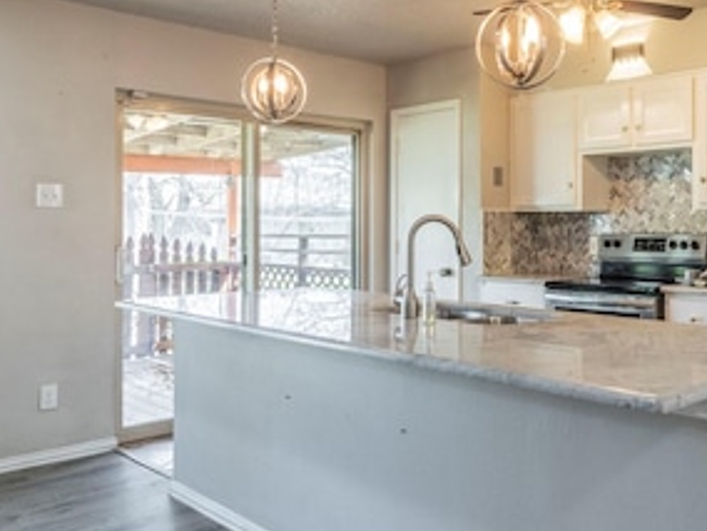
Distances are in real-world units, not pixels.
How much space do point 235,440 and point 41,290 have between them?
5.52 feet

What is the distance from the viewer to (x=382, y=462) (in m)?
2.56

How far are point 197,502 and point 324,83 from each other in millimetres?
2928

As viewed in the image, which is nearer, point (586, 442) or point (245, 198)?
point (586, 442)

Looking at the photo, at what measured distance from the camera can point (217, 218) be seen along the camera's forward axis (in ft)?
17.1

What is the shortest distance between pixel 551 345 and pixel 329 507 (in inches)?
46.2

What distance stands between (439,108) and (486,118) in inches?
16.0

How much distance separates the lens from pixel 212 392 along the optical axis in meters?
3.53

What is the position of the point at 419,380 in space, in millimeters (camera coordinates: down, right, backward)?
(347, 213, -2383)

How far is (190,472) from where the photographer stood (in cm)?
371

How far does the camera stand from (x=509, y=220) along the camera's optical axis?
520cm

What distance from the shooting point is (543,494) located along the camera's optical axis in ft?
6.56

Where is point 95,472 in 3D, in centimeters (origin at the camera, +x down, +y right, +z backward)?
(103, -124, -429)

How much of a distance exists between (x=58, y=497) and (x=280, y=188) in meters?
2.31

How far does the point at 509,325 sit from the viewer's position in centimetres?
246

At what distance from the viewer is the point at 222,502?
136 inches

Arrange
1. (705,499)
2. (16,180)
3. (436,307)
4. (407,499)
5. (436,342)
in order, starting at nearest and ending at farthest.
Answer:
(705,499) < (436,342) < (407,499) < (436,307) < (16,180)

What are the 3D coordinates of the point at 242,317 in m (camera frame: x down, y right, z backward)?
(0.17, -0.35, -2.79)

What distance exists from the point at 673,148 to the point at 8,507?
3666 millimetres

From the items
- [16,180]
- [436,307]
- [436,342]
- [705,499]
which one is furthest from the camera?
[16,180]

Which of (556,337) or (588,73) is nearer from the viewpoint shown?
(556,337)

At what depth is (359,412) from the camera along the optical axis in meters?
2.65

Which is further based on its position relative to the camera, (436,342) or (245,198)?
(245,198)
